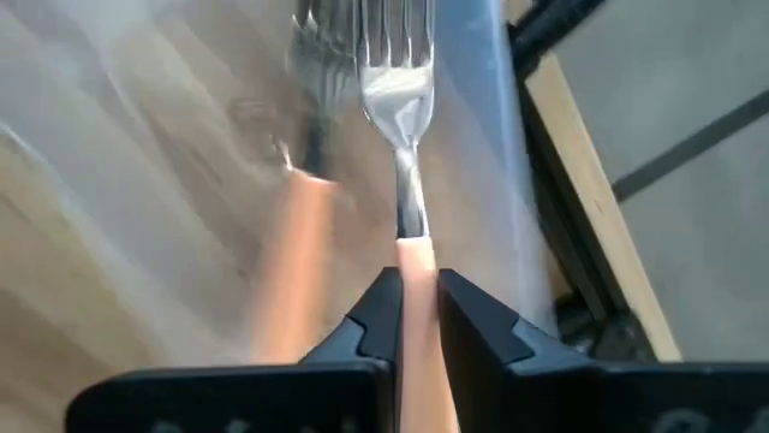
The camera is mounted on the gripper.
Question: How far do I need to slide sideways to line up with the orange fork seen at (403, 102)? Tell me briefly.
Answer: Approximately 7 mm to the left.

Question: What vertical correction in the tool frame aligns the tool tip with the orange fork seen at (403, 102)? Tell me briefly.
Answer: I'd say 47 mm up.

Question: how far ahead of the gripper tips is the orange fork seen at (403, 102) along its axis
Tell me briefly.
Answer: It's 23 mm.

